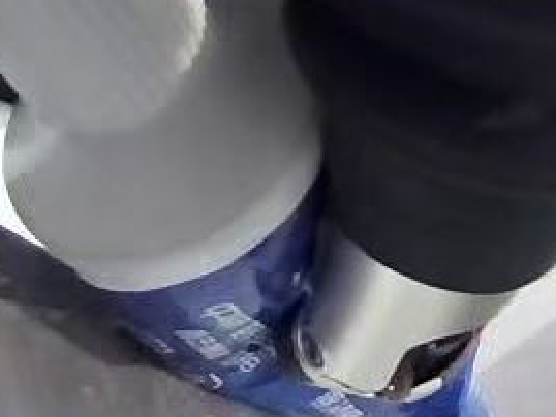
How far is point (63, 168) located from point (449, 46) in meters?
0.047

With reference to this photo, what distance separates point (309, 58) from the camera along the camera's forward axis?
73mm

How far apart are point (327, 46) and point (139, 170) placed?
2.7 cm

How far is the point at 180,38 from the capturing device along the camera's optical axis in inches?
2.82

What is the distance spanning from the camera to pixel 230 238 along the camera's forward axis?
79 millimetres

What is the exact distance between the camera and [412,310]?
83 millimetres

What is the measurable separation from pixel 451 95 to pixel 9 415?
0.176 feet

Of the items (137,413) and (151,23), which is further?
(137,413)

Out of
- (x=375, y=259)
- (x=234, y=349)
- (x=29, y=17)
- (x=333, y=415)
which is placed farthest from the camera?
(x=333, y=415)

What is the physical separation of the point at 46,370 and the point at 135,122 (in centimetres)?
2.9

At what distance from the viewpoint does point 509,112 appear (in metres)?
0.062

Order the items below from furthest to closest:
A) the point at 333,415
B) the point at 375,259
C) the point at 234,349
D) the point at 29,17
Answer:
the point at 333,415 > the point at 234,349 > the point at 375,259 > the point at 29,17

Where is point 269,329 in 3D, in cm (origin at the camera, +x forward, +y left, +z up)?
(10.4, 0.2, -2.0)

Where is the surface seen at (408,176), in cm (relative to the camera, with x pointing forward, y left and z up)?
(7.1, -1.5, 0.4)

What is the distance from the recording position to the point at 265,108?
0.080m

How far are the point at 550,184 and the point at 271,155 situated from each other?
0.032 m

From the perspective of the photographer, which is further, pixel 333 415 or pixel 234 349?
pixel 333 415

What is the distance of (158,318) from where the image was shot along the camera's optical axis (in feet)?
0.294

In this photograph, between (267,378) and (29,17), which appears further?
(267,378)

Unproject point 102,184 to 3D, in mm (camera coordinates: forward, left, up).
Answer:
(76, 22, 3)

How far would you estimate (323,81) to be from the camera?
0.237 feet

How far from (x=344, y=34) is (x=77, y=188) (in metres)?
0.037

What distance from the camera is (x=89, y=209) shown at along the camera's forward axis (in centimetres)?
7.6
